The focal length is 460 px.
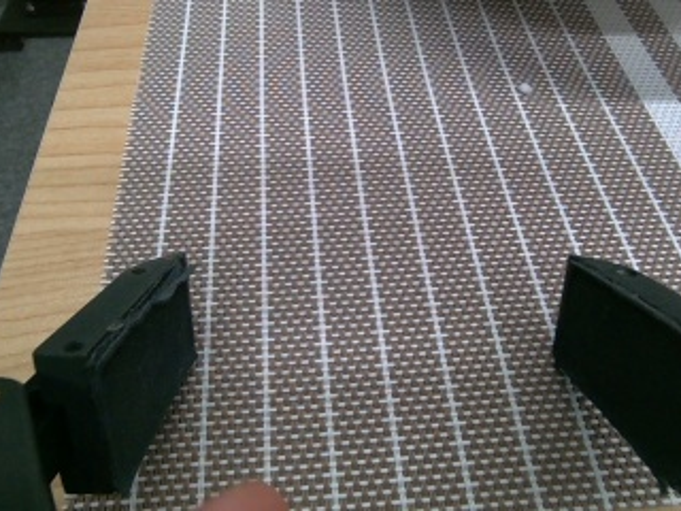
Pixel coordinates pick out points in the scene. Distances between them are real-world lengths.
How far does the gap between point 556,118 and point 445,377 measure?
8.6cm

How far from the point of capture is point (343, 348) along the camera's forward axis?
101 millimetres

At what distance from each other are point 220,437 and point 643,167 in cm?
12.8

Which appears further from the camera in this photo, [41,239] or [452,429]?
[41,239]

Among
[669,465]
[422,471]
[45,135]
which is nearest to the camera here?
[669,465]

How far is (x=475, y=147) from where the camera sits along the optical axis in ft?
0.42

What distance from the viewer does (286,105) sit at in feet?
0.45

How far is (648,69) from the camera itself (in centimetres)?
14.7

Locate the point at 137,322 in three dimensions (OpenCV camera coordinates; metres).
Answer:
(-0.030, 0.010, 0.068)

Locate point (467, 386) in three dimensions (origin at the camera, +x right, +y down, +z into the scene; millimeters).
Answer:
(27, 28, 97)

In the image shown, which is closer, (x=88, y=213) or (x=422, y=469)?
(x=422, y=469)

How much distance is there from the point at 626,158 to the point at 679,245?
0.093 ft

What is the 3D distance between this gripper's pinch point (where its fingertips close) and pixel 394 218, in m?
0.02

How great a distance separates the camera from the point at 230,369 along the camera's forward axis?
0.10 meters

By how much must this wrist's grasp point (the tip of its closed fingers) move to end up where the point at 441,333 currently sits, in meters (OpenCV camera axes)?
(0.014, 0.010, -0.011)

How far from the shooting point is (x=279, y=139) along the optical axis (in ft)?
0.43

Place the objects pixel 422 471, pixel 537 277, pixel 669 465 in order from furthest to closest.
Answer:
pixel 537 277, pixel 422 471, pixel 669 465

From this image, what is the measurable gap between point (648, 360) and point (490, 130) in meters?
0.08

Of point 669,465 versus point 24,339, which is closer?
point 669,465

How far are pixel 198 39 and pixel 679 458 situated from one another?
0.530 feet

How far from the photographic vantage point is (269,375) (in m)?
0.10

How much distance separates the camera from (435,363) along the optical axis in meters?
0.10

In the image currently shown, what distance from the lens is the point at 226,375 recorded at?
98 millimetres

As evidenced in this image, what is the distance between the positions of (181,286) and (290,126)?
6.7 cm

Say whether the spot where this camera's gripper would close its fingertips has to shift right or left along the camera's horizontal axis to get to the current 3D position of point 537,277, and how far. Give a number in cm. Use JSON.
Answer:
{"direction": "right", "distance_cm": 3.9}

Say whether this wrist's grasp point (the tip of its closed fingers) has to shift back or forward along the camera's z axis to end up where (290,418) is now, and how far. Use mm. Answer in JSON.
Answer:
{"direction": "back", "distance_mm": 20}

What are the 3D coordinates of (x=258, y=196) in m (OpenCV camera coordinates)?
(-0.021, -0.015, 0.120)
